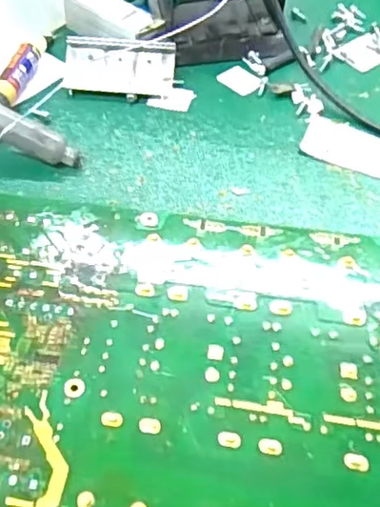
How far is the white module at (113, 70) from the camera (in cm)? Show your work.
Edges: (64, 62), (175, 69)
Physical span ~ 7.2 cm
Span in pixels = sqrt((175 - 64)**2 + (69 - 62)**2) = 111 px
Focal length ~ 620 px
Depth = focal length * physical span / span in pixels = 620 * 7.2 / 111 = 40.2 cm
